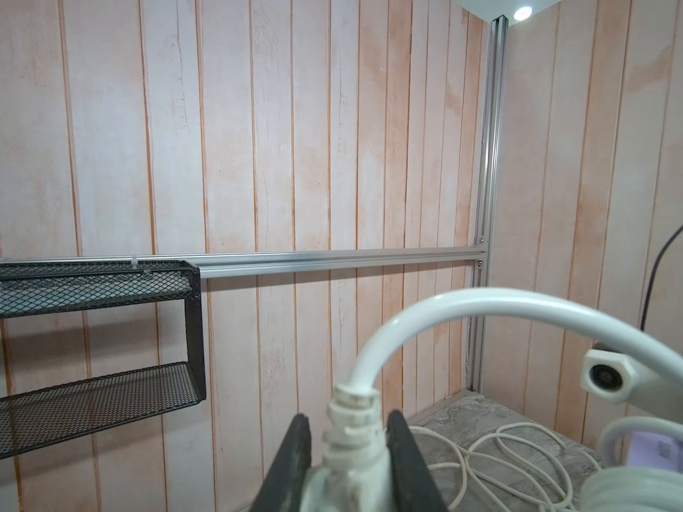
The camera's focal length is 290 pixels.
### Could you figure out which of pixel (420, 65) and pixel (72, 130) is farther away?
That would be pixel (420, 65).

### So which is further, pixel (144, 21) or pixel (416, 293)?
The farther one is pixel (416, 293).

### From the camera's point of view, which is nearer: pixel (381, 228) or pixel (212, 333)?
It looks like pixel (212, 333) is nearer.

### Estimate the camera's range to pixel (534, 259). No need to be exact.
About 0.70 m.

